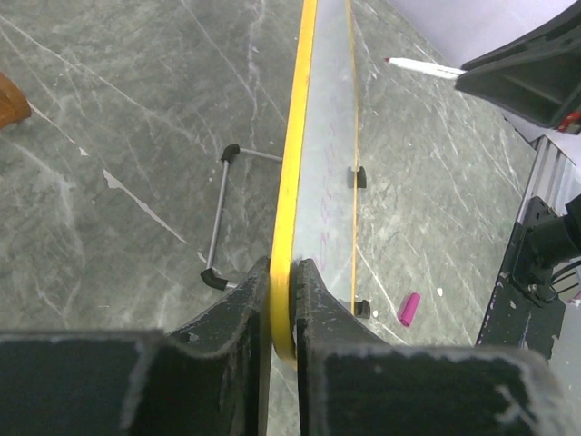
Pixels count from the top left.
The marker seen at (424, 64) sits 32.5cm from the camera.
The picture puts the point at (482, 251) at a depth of 54.0cm.
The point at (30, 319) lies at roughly 29.2cm from the camera.
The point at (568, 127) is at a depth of 28.8cm.
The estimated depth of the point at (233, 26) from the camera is 50.4cm.
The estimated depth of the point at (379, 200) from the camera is 49.4cm.
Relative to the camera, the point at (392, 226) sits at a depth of 48.6cm.
